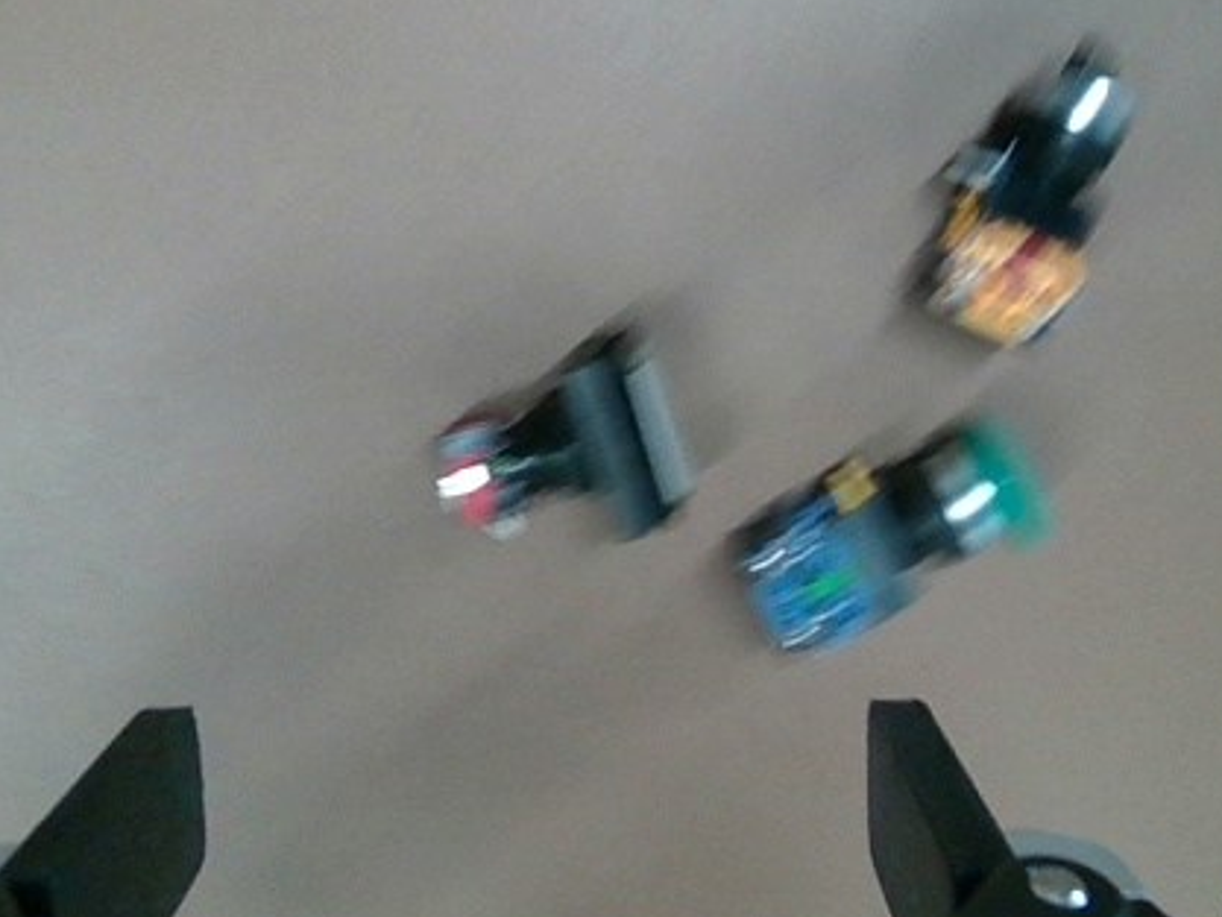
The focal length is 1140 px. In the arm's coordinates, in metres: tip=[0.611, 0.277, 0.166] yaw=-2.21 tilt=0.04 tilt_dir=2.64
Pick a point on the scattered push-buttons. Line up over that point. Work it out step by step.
Scattered push-buttons: at (564, 435)
Going straight down, the gripper lands at: (561, 452)
Error right in the image ≈ 0.001 m
Error up in the image ≈ 0.005 m
Image right, in the arm's axes = (cos(yaw), sin(yaw)) = (cos(-2.21), sin(-2.21)) = (-0.597, -0.803)
Image up, in the arm's axes = (-sin(yaw), cos(yaw)) = (0.803, -0.597)
Move = error right × image right + error up × image up = 0.001 × (-0.597, -0.803) + 0.005 × (0.803, -0.597) = (0.003, -0.004) m
Goal = tip + move = (0.611, 0.277) + (0.003, -0.004) = (0.614, 0.273) m
Length of the move = √(0.003² + (-0.004)²) = 0.005 m
Lined up already (within 0.02 m)? 0.005 < 0.02, so yes
